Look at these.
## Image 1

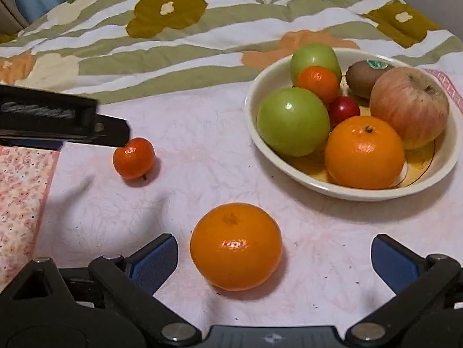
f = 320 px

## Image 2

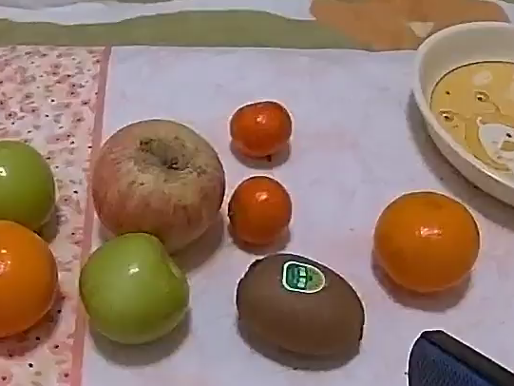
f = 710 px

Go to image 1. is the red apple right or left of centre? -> right
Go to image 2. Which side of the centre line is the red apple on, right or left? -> left
